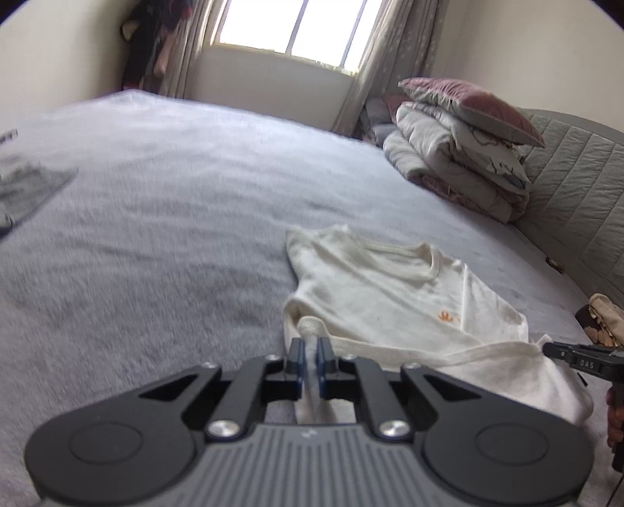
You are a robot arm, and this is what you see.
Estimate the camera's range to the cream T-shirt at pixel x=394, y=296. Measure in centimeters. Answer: About 29.1cm.
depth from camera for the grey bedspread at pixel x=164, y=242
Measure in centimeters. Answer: About 26.8cm.
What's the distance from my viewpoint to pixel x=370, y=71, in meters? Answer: About 1.947m.
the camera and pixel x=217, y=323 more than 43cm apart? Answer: No.
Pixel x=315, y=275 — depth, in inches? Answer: About 10.5in.
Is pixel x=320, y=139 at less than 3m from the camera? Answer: Yes.
